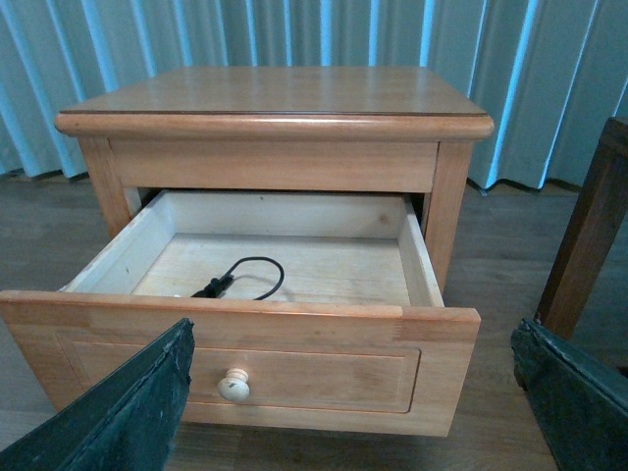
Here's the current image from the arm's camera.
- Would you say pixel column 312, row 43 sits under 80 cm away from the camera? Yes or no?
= no
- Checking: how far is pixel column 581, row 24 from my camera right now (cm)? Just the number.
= 109.8
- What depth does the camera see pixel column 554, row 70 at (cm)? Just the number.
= 117.7
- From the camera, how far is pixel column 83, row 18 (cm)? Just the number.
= 120.1
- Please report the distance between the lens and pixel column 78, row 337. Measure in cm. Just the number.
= 31.6
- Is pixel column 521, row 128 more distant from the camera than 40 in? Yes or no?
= yes
